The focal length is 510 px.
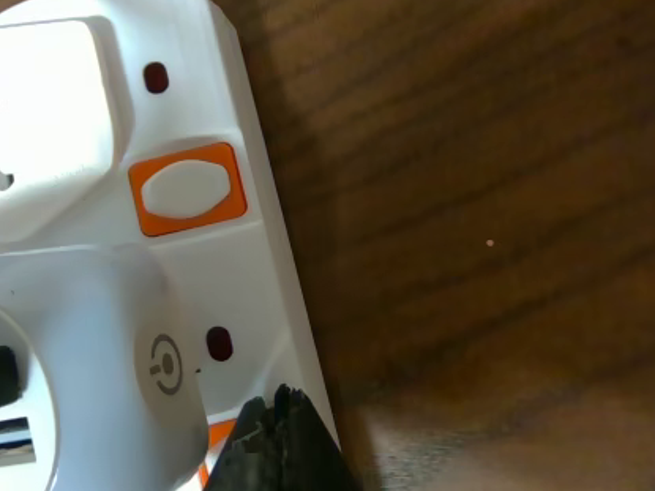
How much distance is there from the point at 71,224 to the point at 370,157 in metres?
0.066

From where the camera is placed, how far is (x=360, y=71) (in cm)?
11.7

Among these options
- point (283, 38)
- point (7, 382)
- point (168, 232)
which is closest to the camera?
point (7, 382)

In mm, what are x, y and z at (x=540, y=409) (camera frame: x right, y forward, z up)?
(43, 110, -34)

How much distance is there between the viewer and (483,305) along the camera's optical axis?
0.112 m

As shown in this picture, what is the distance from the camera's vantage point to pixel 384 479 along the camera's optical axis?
11.6 cm

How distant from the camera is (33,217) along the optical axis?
0.334 ft

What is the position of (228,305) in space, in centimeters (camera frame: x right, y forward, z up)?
(-2.0, 9.9, -1.2)

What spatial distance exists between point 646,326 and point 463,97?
0.057 metres

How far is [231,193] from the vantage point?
10.2cm

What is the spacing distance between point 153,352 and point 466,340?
67 millimetres

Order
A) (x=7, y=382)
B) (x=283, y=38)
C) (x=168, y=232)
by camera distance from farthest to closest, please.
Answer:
(x=283, y=38)
(x=168, y=232)
(x=7, y=382)

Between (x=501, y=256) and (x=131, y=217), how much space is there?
0.076 metres

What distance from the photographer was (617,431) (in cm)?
10.8

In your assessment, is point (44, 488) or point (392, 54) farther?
point (392, 54)

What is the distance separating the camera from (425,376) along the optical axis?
11.4 cm

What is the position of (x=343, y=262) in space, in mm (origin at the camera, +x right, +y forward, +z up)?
(3, 117, -4)

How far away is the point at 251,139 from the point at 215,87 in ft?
0.043

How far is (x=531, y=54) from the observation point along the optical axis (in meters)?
0.110

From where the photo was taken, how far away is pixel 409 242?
0.115 meters

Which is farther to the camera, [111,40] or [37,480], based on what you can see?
[111,40]

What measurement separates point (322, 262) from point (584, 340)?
5.5 cm
